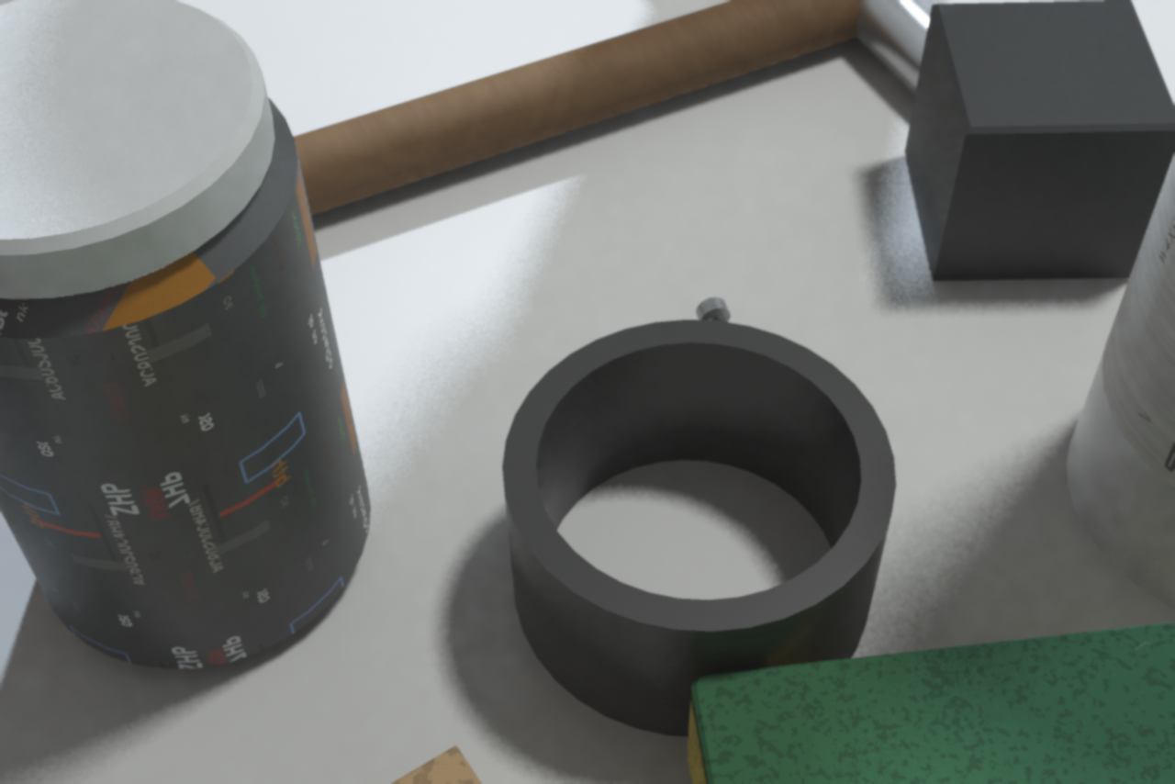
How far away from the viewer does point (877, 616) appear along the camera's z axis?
1.251 feet

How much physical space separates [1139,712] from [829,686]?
0.218 feet

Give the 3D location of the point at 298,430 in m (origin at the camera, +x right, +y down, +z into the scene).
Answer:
(-0.064, 0.008, 0.333)

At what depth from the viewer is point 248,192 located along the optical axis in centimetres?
28.9

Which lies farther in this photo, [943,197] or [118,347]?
[943,197]

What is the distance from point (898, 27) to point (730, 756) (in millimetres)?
281

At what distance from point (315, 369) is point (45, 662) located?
0.11 m

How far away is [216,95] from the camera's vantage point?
11.47 inches

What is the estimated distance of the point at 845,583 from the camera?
33.1 centimetres

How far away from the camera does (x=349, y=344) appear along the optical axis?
0.45m

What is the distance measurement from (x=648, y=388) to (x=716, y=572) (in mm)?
51

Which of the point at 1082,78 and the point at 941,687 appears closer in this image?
the point at 941,687

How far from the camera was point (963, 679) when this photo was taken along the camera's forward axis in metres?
0.33

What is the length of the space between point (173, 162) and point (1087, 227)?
27.4cm

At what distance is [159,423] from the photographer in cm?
30.1

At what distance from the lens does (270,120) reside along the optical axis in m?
0.30

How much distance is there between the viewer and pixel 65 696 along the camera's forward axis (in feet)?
1.22

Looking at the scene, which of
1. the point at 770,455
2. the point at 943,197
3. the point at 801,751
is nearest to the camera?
the point at 801,751

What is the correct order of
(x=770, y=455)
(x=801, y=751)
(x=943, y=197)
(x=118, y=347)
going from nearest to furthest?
(x=118, y=347) < (x=801, y=751) < (x=770, y=455) < (x=943, y=197)

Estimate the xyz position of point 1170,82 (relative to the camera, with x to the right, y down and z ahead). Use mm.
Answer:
(200, -106, 518)

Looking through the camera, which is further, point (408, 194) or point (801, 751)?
point (408, 194)

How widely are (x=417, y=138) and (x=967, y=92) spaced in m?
0.17

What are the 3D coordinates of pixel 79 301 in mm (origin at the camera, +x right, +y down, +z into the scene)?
(-94, -17, 278)
